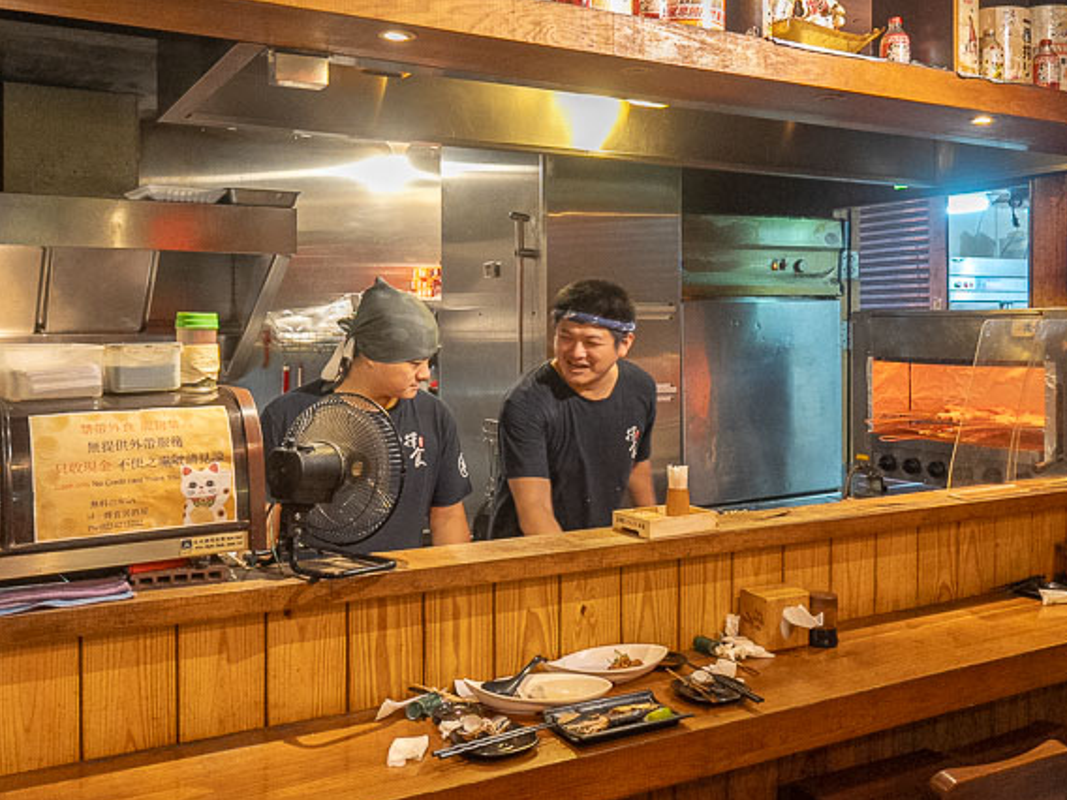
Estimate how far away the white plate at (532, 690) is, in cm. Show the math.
Opposite edges: (457, 695), (609, 681)
Physical size ≈ 31.7 cm
Size in pixels = sqrt((609 - 457)^2 + (695 - 681)^2) = 153 px
Focal length ≈ 1010 px
Distance from the camera = focal length * physical size / size in pixels = 1010 * 31.7 / 153 = 209.3 cm
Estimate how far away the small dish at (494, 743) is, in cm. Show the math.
Opposite edges: (438, 755), (539, 730)
Physical size ≈ 18.9 cm
Size in pixels = sqrt((539 - 438)^2 + (755 - 730)^2) = 104 px
Distance from the camera = focal length * physical size / size in pixels = 1010 * 18.9 / 104 = 183.5 cm
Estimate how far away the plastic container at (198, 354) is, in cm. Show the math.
Opposite edges: (196, 311), (201, 388)
Physical size ≈ 16.9 cm
Size in pixels = sqrt((201 - 196)^2 + (388 - 311)^2) = 77 px
Distance from the camera = focal length * physical size / size in pixels = 1010 * 16.9 / 77 = 221.7 cm
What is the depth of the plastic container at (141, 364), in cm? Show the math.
Opposite edges: (102, 368), (179, 365)
Physical size ≈ 16.1 cm
Size in pixels = sqrt((179 - 102)^2 + (368 - 365)^2) = 77 px
Distance from the camera = focal length * physical size / size in pixels = 1010 * 16.1 / 77 = 211.2 cm
